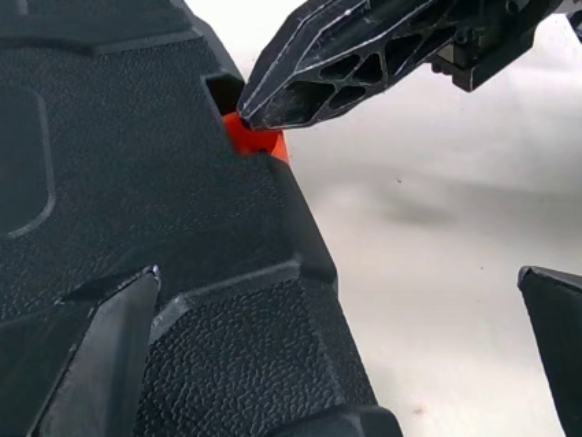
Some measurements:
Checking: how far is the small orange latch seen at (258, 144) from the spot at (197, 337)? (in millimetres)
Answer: ~62mm
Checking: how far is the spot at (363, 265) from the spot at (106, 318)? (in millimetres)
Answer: ~118mm
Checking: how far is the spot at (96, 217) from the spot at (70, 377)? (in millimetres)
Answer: ~66mm
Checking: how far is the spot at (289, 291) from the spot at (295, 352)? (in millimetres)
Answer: ~14mm
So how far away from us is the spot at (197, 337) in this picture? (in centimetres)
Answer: ~10.6cm
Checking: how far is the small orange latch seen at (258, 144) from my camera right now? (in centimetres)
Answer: ~14.9cm
